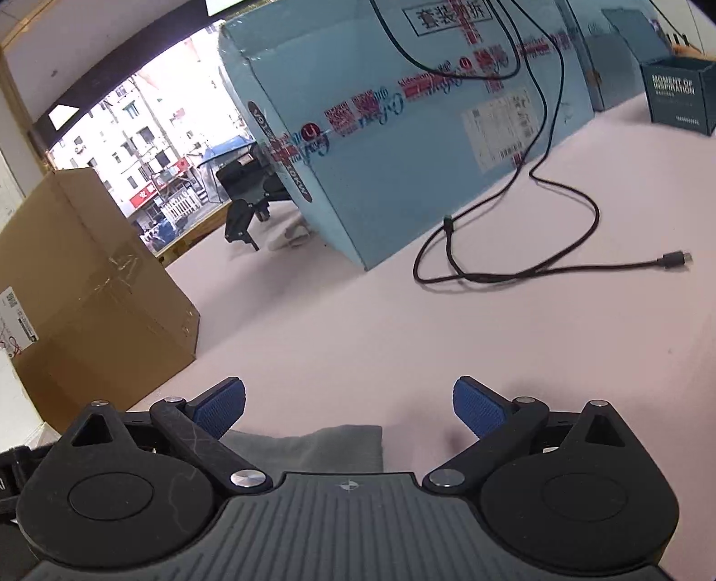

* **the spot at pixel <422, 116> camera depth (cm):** 29.8
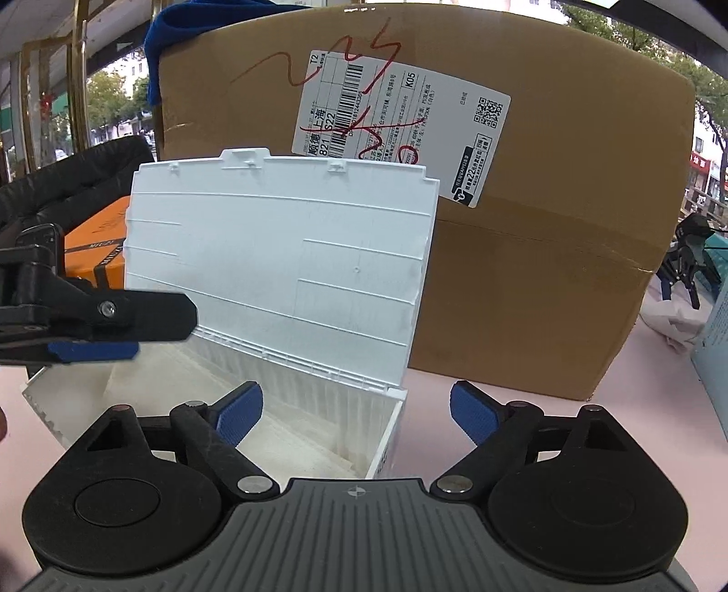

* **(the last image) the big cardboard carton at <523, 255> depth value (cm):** 19.7
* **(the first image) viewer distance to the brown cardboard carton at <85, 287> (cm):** 27.1
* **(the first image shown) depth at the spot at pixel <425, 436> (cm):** 17.0
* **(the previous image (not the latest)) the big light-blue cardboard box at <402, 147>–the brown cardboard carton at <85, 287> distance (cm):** 35.6
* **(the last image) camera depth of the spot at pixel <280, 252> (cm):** 16.6
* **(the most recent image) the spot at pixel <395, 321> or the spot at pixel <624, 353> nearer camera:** spot at pixel <395, 321>
